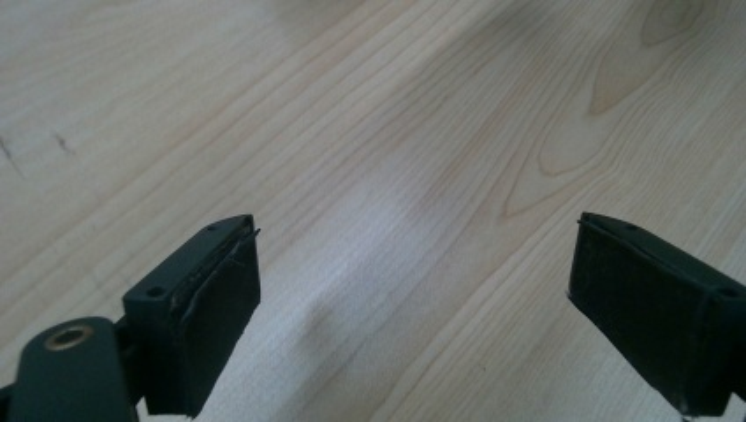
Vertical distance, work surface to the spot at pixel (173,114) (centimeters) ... 0.0
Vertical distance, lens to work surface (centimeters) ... 14.9
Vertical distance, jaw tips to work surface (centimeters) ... 4.2
